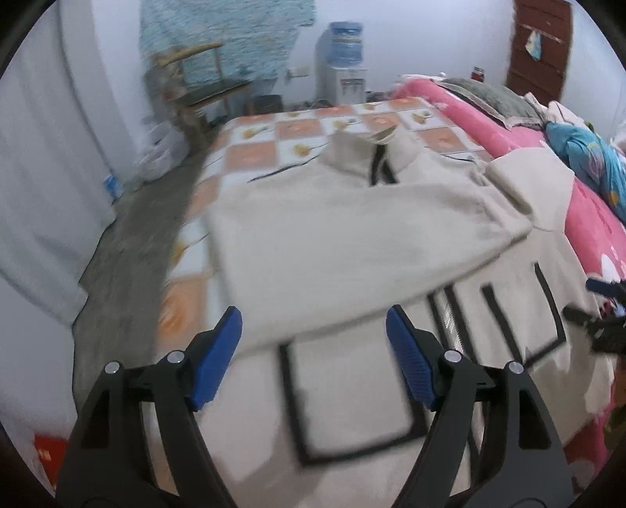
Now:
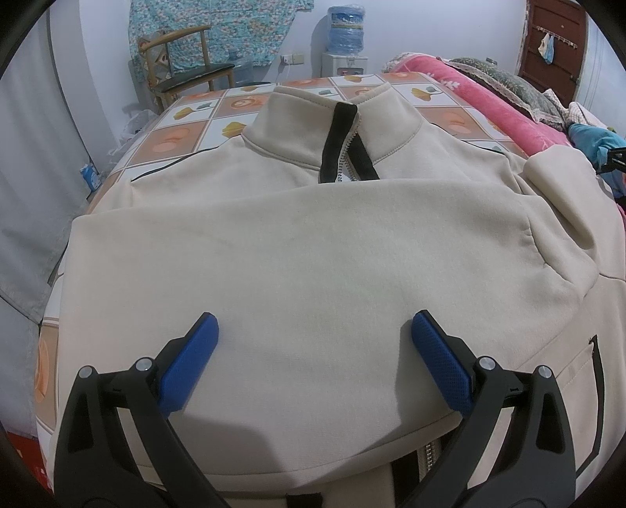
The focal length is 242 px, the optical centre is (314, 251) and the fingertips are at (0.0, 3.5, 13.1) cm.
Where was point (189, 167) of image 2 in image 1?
[290, 176]
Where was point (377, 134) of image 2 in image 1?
[397, 157]
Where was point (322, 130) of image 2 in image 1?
[369, 157]
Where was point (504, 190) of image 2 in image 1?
[469, 185]
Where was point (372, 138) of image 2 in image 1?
[394, 159]
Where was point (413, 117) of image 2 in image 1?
[416, 145]
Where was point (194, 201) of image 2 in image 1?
[300, 195]
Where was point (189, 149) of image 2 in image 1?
[272, 162]
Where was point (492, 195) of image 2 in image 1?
[460, 189]
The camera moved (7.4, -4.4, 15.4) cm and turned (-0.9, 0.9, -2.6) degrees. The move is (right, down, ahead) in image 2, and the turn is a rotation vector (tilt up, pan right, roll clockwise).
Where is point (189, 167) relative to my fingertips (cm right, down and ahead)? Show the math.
Same point in image 1: (290, 176)
Lens distortion: too large to triangulate
Estimated depth ~ 18.3 cm
Right of the camera ~ -10.9 cm
Down from the camera ~ -7.4 cm
From the fingertips = (right, down, depth) - fingertips = (-10.9, -7.4, 18.3) - (0.0, 3.5, 13.1) = (-10.9, -10.9, 5.2) cm
If I closed now, would that point be between the fingertips? no
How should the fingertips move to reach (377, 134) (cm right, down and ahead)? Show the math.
Same point in image 1: (397, 157)
Lens distortion: too large to triangulate
Estimated depth ~ 17.8 cm
Right of the camera ~ 5.2 cm
Down from the camera ~ -9.7 cm
From the fingertips = (right, down, depth) - fingertips = (5.2, -9.7, 17.8) - (0.0, 3.5, 13.1) = (5.2, -13.2, 4.7) cm
If I closed now, would that point be between the fingertips? no
